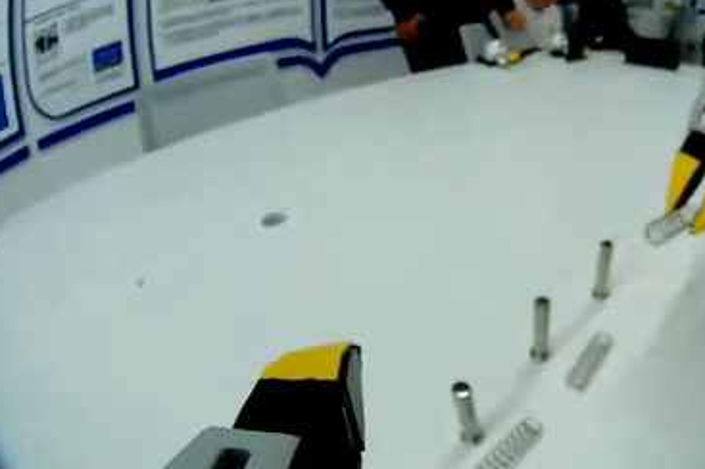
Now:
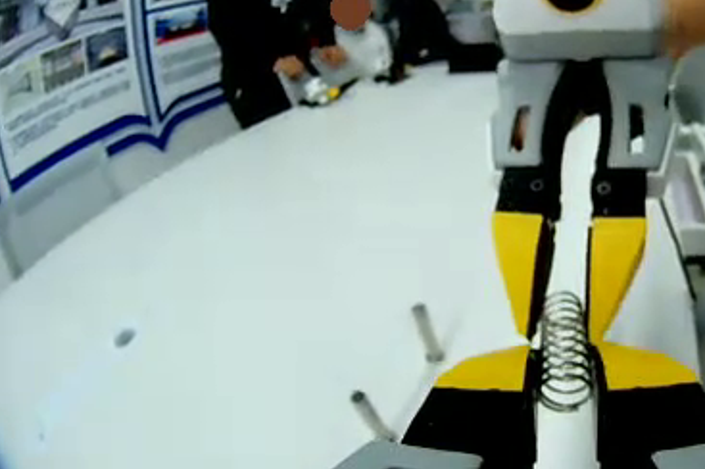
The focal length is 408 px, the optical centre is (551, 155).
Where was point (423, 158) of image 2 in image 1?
[602, 132]
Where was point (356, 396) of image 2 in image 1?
[537, 304]
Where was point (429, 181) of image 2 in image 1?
[608, 152]
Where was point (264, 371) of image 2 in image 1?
[430, 275]
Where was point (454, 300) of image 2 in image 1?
[624, 253]
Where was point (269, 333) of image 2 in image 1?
[441, 244]
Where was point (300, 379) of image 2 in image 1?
[467, 288]
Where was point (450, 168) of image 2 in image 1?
[628, 145]
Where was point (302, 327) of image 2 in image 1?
[476, 246]
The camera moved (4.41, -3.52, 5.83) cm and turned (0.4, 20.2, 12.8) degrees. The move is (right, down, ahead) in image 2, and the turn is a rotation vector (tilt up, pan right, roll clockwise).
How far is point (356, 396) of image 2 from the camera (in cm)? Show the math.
In image 1: (537, 304)
Lens distortion: too large to triangulate
Estimated depth ≈ 19.8 cm
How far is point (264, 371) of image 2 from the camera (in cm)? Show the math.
In image 1: (430, 275)
Lens distortion: too large to triangulate
Estimated depth ≈ 25.7 cm
